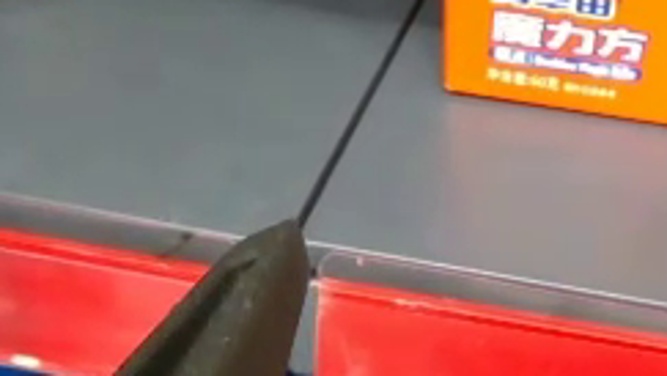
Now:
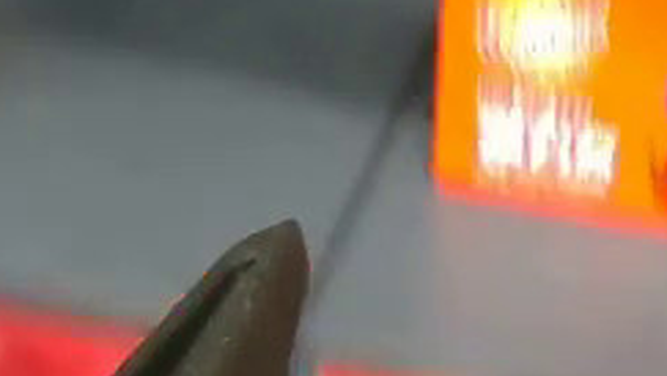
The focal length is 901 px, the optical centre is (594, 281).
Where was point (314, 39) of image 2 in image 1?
out of view
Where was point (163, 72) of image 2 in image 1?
out of view
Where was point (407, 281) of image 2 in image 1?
[417, 191]
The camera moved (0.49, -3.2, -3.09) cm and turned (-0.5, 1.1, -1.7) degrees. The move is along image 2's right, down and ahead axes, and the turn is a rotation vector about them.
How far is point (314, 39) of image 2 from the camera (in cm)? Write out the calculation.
In image 1: out of view, so can't triangulate
Estimated depth ≈ 39.5 cm
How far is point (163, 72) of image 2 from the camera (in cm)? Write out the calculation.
In image 1: out of view, so can't triangulate
Estimated depth ≈ 36.3 cm
